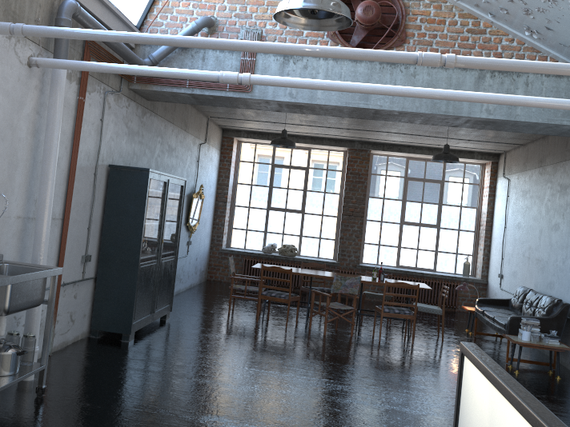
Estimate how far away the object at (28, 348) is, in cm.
642.8
